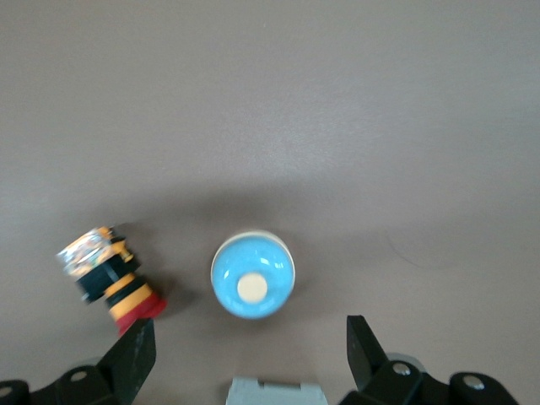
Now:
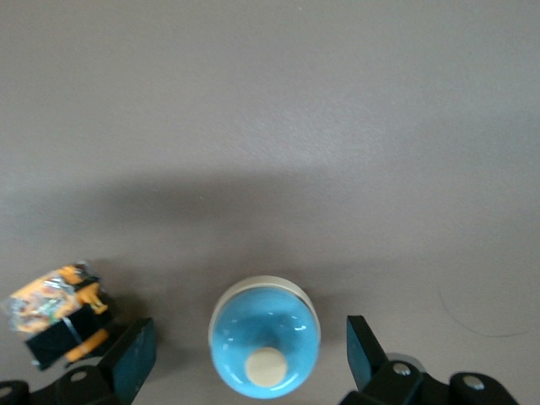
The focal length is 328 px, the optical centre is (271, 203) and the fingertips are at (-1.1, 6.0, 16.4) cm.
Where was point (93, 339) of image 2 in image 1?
[124, 279]
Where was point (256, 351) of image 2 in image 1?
[245, 275]
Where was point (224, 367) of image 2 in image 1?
[221, 292]
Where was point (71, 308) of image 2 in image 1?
[107, 255]
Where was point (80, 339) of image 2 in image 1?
[115, 278]
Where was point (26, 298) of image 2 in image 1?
[75, 250]
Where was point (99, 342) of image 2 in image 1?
[129, 281]
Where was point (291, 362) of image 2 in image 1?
[271, 285]
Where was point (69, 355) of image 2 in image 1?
[108, 291]
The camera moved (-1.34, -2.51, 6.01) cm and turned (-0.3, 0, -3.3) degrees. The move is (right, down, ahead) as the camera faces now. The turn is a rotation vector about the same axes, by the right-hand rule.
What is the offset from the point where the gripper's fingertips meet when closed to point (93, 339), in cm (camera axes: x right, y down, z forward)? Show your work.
Match in image 1: (124, 279)
Lens distortion: small
With the camera's turn undone = (124, 279) rotated by (0.3, 0, 3.3) degrees = (120, 269)
Shift in y = 269 - 339 = -70 px
Pixels from centre = 269 - 203 = 66 px
Depth = (focal length · move down - pixels from centre · move ahead) / shift = (328 · (-2.51) - 66 · 6.01) / (-70) = (-823.28 - 396.66) / (-70) = -1219.94 / (-70) = 17.4 cm
Right of the camera ≈ -9.6 cm
Down from the camera ≈ 7.3 cm
From the fingertips = (right, down, depth) - fingertips = (-9.6, 7.3, 17.4) - (-1.1, 6.0, 16.4) = (-8.5, 1.3, 1.0) cm
Between the fingers? no
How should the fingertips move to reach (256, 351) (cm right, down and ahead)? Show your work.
Match in image 1: (245, 275)
Lens distortion: small
With the camera's turn undone = (245, 275) rotated by (0.3, 0, 3.3) degrees = (241, 272)
Shift in y = 272 - 351 = -79 px
Pixels from centre = 272 - 203 = 69 px
Depth = (focal length · move down - pixels from centre · move ahead) / shift = (328 · (-2.51) - 69 · 6.01) / (-79) = (-823.28 - 414.69) / (-79) = -1237.97 / (-79) = 15.7 cm
Right of the camera = (x - centre x) · depth / focal length = (256 - 271) · 15.7 / 328 = -0.7 cm
Down from the camera = (y - centre y) · depth / focal length = (351 - 203) · 15.7 / 328 = 7.1 cm
From the fingertips = (right, down, depth) - fingertips = (-0.7, 7.1, 15.7) - (-1.1, 6.0, 16.4) = (0.4, 1.1, -0.7) cm
Between the fingers? maybe
